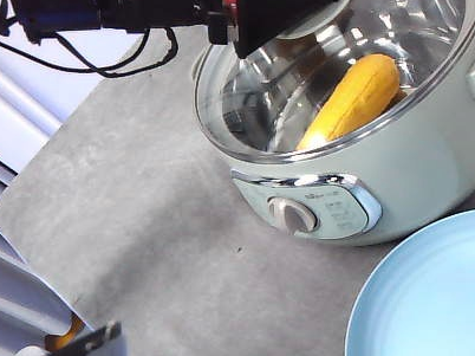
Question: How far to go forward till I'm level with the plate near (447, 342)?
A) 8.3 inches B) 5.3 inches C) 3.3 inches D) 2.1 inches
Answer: A)

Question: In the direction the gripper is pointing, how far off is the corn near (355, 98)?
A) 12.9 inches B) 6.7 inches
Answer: A)

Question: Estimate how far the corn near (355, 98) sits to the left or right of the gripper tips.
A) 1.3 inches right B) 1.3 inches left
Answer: A)

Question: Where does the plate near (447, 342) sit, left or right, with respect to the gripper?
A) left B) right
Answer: B)

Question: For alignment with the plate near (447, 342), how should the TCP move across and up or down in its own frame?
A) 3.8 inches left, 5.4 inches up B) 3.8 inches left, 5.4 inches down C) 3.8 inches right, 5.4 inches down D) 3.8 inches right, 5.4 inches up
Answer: C)

